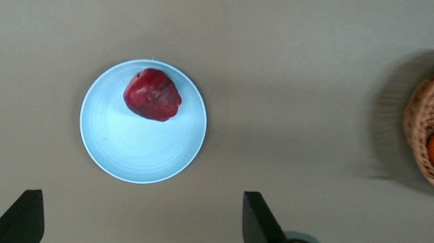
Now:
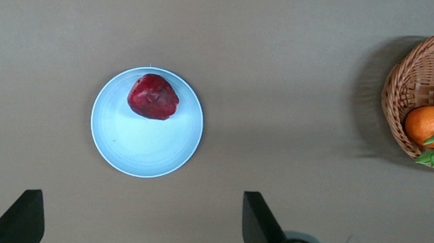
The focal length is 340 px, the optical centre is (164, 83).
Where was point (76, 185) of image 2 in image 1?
[58, 184]
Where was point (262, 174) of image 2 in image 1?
[265, 188]
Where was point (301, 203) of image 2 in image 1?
[305, 223]
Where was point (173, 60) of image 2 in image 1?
[178, 54]
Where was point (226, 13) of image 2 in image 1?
[243, 6]
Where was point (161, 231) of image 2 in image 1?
[149, 241]
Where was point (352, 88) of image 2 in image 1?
[373, 102]
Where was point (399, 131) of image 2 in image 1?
[423, 154]
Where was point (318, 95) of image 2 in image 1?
[335, 106]
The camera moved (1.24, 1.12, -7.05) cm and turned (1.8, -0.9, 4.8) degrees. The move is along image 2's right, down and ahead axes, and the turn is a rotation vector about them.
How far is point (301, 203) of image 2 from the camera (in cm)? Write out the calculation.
Same point in image 1: (305, 223)
Lens distortion: small
Without the rotation = (305, 223) rotated by (-1.8, 0.9, -4.8) degrees = (325, 224)
Parallax in x = 325 - 301 = 24 px
Pixels from centre = 325 - 164 = 161 px
Depth = (focal length * move right - pixels from centre * move ahead) / parallax = (340 * 1.24 - 161 * (-7.05)) / 24 = (421.6 - (-1135.05)) / 24 = 1556.65 / 24 = 64.9 cm
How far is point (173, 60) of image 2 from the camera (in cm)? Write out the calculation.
Same point in image 1: (178, 54)
Lens distortion: small
Without the rotation = (178, 54) rotated by (-1.8, 0.9, -4.8) degrees = (181, 63)
Parallax in x = 181 - 173 = 8 px, too small to triangulate
Depth: about 62.2 cm
